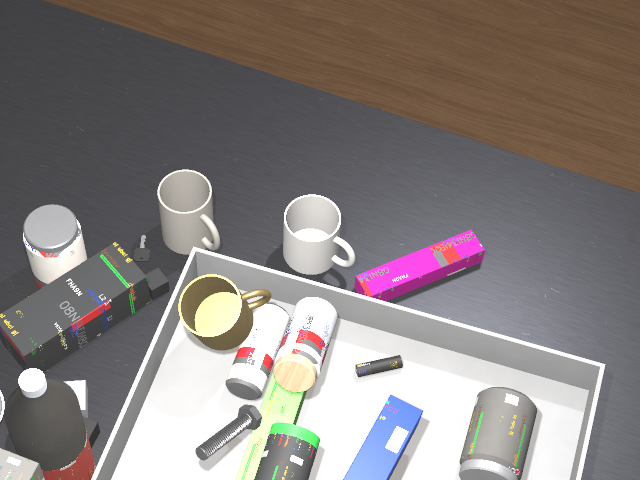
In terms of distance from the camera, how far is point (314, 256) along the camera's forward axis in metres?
1.88

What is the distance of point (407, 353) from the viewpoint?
1.85 meters

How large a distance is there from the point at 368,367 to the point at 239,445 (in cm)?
21.1

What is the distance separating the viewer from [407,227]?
1978 millimetres

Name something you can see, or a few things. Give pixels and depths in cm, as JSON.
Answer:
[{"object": "mug", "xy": [313, 225], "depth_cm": 195.9}]

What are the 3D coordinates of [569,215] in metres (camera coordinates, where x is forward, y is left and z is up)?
(2.002, -0.385, 0.038)

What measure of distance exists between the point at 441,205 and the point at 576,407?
1.258 feet

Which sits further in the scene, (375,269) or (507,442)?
(375,269)

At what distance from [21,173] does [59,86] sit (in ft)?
0.59

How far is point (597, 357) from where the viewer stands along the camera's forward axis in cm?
186.7

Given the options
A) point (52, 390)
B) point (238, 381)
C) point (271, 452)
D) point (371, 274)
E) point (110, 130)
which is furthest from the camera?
point (110, 130)

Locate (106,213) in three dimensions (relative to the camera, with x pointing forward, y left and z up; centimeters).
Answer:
(197.1, 32.5, 4.0)

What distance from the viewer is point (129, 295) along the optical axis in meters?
1.83

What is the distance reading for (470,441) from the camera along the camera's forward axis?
5.620 ft

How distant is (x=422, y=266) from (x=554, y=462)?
340 millimetres

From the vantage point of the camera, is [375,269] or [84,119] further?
[84,119]

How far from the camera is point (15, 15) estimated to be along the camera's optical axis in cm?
218.5

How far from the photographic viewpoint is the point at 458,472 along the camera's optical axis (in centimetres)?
175.8
